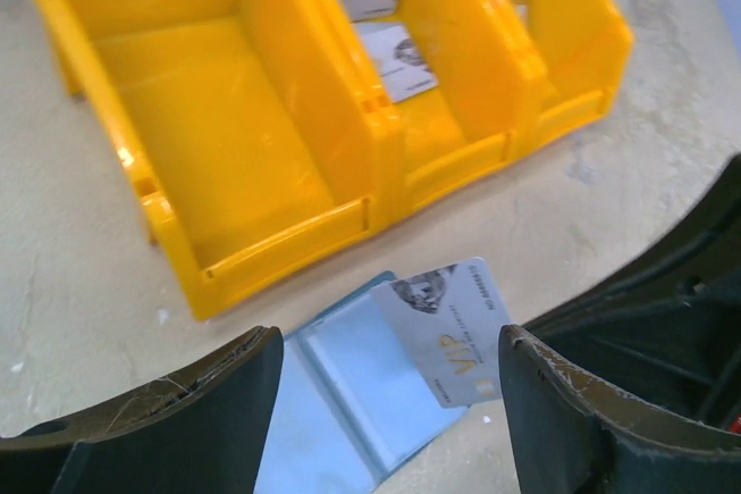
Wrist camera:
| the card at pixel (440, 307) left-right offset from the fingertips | 2 centimeters to the right |
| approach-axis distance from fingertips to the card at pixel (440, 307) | 5 centimeters |
